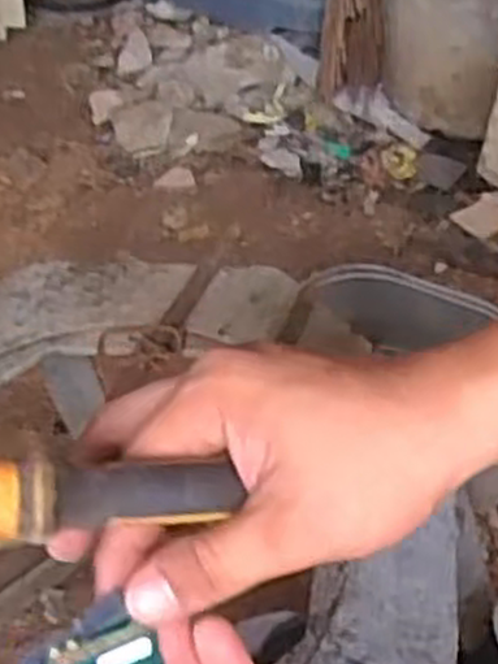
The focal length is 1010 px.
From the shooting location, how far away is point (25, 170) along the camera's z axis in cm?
134.3

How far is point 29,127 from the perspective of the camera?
142.0 centimetres

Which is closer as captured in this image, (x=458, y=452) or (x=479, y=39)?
(x=458, y=452)

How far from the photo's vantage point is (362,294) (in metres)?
0.96

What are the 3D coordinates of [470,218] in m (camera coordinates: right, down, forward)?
(0.263, -0.135, 1.179)

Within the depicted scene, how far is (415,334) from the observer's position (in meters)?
0.99

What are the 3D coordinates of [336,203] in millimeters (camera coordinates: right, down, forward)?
(113, -165, 1280)

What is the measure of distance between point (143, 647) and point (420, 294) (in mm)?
670

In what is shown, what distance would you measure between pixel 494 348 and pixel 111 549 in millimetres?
133

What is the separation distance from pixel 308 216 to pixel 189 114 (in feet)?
0.90

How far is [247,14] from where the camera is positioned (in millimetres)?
1466

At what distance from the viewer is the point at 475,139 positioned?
1.39m

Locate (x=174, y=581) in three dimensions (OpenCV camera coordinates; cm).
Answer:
(-2.2, 7.5, 30.7)

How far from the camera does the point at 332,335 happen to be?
0.63 metres

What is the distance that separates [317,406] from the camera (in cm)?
29.9

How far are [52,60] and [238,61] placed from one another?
0.30 m

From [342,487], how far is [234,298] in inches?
14.24

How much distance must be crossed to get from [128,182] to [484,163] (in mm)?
455

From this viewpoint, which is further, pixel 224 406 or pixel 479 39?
pixel 479 39

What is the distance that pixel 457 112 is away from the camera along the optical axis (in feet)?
4.49
